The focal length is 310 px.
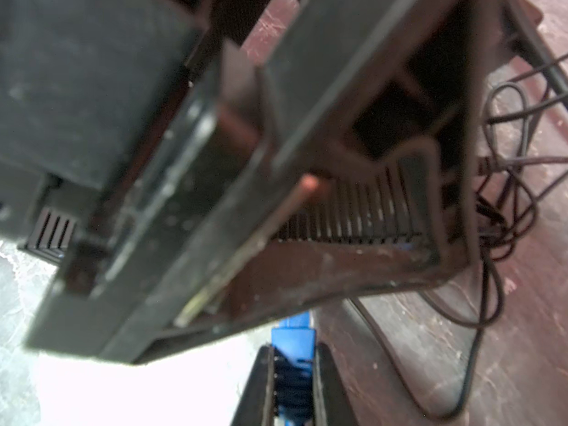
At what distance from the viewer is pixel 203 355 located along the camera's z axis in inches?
4.80

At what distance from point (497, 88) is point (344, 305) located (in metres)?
0.126

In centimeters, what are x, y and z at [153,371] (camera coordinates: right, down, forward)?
(-4.9, 5.5, 12.2)

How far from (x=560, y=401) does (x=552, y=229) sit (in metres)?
0.058

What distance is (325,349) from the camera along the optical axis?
9.3 cm

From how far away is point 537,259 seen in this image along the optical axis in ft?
0.403

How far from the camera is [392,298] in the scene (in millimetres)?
123

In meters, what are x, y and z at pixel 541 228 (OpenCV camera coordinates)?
(0.106, 0.006, 0.126)

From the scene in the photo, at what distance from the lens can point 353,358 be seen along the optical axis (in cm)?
11.8

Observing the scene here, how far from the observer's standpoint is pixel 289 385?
90mm

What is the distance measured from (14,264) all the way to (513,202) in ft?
0.715

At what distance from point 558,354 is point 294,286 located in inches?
4.42

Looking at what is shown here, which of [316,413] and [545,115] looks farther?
[545,115]

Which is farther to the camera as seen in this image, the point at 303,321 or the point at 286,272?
the point at 303,321

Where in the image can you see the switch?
(354, 205)

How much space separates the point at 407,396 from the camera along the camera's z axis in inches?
4.44

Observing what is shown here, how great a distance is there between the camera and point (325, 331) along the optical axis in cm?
12.1
